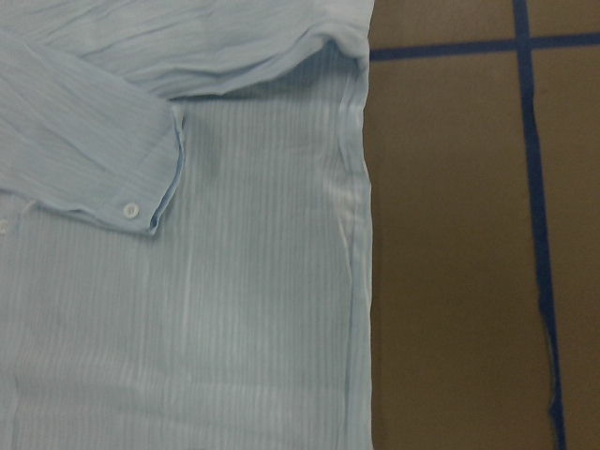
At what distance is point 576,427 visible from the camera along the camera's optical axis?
10.59 inches

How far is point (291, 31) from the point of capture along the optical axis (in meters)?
0.332

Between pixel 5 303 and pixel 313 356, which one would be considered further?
pixel 5 303

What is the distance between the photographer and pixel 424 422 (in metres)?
0.282

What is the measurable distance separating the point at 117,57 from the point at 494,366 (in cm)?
36.6

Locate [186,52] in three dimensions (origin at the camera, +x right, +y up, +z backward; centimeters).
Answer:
(-9.2, 13.6, -34.5)

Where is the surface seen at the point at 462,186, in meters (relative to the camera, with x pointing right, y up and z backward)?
(0.112, 0.026, -0.302)

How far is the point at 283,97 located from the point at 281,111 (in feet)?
0.035

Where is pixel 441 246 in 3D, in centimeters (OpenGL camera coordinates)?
(9.6, -1.5, -29.8)

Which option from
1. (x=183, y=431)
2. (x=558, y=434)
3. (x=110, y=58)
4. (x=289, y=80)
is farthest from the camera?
(x=110, y=58)

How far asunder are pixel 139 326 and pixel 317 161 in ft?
0.585

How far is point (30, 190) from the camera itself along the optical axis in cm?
34.6

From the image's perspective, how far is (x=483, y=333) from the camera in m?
0.285

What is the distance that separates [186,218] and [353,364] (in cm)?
16.0

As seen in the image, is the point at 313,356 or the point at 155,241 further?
the point at 155,241

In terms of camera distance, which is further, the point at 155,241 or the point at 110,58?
the point at 110,58

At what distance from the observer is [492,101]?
12.11 inches

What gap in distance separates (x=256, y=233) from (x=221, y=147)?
0.072m

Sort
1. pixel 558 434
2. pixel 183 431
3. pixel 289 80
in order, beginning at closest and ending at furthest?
1. pixel 558 434
2. pixel 183 431
3. pixel 289 80

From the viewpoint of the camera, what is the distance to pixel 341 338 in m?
0.296

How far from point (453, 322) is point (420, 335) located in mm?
23

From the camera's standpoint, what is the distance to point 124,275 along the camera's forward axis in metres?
0.326

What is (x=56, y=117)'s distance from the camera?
0.353 metres
